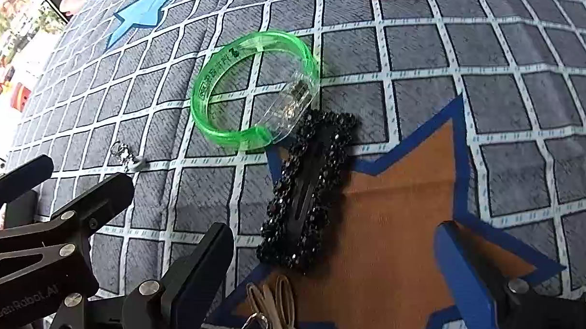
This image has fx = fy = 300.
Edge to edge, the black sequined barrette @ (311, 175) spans 2.6 cm.
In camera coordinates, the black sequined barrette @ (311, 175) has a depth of 13.4 cm.
